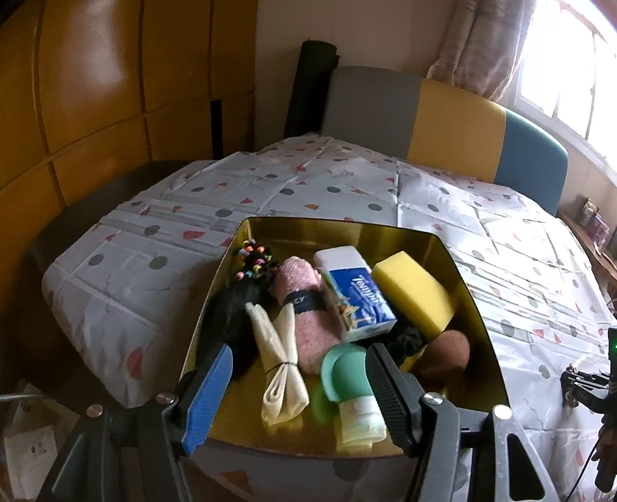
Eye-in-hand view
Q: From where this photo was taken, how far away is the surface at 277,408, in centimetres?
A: 15.9 centimetres
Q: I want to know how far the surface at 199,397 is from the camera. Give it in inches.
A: 2.8 inches
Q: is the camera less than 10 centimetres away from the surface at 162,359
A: no
